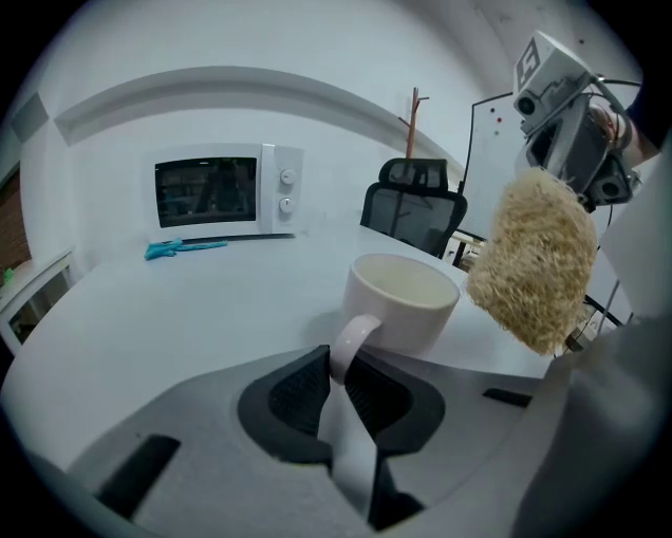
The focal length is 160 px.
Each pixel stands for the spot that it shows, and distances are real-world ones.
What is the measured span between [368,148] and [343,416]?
1.175m

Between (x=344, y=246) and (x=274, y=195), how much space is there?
0.789ft

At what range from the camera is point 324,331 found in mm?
169

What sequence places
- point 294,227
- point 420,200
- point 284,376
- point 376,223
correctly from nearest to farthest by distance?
point 284,376, point 294,227, point 420,200, point 376,223

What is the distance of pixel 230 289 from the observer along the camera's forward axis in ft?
0.685

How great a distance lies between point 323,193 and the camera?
0.866m

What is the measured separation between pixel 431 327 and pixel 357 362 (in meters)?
0.050

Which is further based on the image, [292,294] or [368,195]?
[368,195]

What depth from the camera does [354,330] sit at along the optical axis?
94mm

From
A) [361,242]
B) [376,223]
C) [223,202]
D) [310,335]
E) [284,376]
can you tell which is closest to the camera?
[284,376]

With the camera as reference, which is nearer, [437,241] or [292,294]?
[292,294]

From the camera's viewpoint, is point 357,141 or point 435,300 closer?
point 435,300

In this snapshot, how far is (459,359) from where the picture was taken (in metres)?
0.140

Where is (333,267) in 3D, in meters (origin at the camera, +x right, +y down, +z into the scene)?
(-0.005, -0.002, 0.319)

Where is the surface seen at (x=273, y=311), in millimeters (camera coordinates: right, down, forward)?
(-77, 52, 185)

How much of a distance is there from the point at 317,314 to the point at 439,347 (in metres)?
0.152

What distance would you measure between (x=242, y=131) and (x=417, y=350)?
992 mm

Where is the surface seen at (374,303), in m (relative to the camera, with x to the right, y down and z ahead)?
(0.024, 0.022, 0.098)

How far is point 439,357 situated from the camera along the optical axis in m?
0.144

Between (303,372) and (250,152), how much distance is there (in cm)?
45.1

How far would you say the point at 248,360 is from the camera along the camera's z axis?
12.1cm

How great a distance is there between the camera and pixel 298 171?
37.9 cm

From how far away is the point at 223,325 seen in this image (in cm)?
15.0
